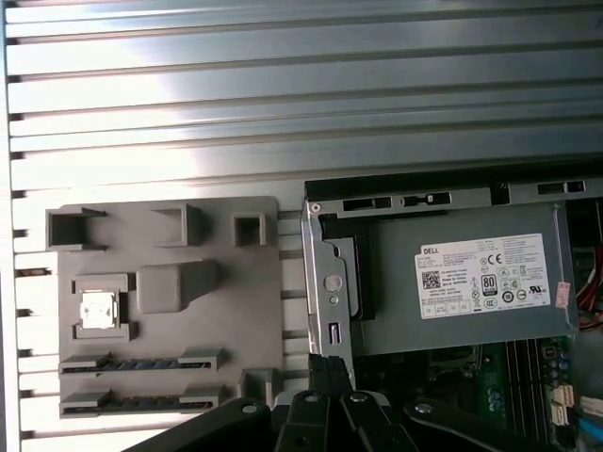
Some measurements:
Prompt: From the camera's viewpoint, is pixel (89, 97) closer in than pixel (325, 301)?
Response: No.

Prompt: how far away is pixel (429, 270) from the camera in this shot
(Unit: inches)
Response: Approximately 8.5 inches.

Prompt: Estimate the camera's range to pixel (270, 100). (Unit: inches)
Response: Approximately 15.0 inches.

Prompt: How far back from the lens is pixel (306, 66)? (Unit: inches)
Response: Approximately 15.1 inches.

Prompt: Give me the direct distance from pixel (89, 97) to pixel (301, 312). (Unit: inches)
Response: Approximately 12.1 inches.

